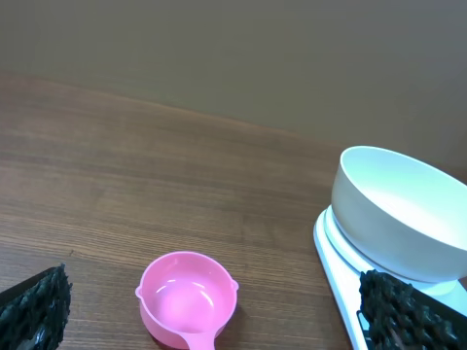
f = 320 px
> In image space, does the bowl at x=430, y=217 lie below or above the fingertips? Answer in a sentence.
In the photo, the bowl at x=430, y=217 is above the fingertips.
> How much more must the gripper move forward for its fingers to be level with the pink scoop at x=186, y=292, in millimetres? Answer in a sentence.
Depth-wise, along the approach, the pink scoop at x=186, y=292 lies in front of the fingers by 123 mm.
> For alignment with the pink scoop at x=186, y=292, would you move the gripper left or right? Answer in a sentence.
Relative to my fingers, the pink scoop at x=186, y=292 is on my left.
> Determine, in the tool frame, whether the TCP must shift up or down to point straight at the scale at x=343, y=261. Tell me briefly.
Move the gripper down.
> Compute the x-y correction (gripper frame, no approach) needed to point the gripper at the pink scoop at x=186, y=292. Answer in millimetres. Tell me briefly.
You'd move 30 mm left and 131 mm down.
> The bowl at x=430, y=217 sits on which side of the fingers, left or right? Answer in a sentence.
To center on the bowl at x=430, y=217, the arm must translate right.
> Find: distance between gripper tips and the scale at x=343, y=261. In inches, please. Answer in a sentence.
Distance from the claw tips to the scale at x=343, y=261 is estimated at 10.1 in.
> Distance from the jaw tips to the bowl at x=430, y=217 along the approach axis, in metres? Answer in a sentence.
Looking down the gripper's axis, the fingertips are behind the bowl at x=430, y=217 by 0.232 m.
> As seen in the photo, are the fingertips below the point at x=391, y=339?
No.
